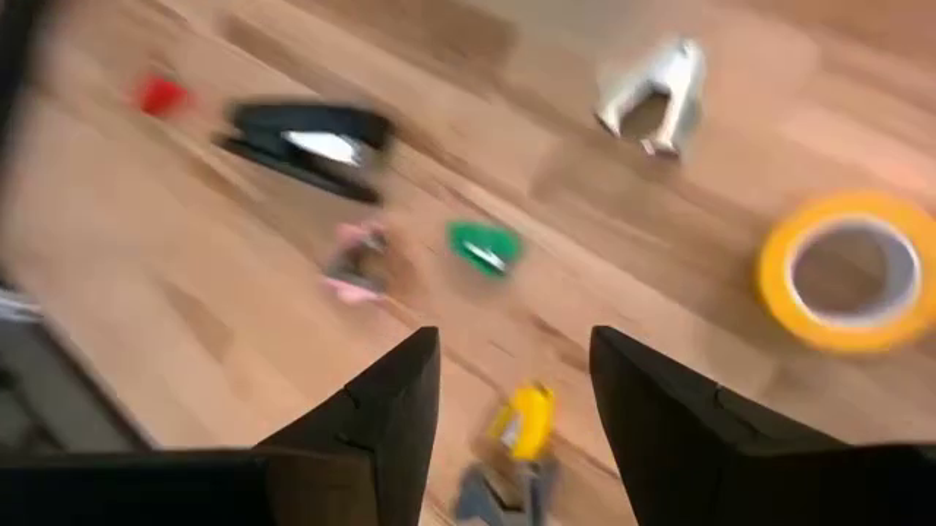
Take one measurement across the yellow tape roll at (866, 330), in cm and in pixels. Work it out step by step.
Actual span ~ 6.1 cm
Edges: (846, 195), (846, 352)
Span in the image = 352 - 195 = 157 px
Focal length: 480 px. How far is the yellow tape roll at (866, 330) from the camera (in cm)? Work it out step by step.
Distance from the camera = focal length * actual span / span in the image = 480 * 6.1 / 157 = 18.6 cm
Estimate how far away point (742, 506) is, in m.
0.056
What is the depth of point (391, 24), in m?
0.294
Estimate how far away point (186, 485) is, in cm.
3.6
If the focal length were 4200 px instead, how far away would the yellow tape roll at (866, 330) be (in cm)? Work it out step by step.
Distance from the camera = focal length * actual span / span in the image = 4200 * 6.1 / 157 = 163.2 cm
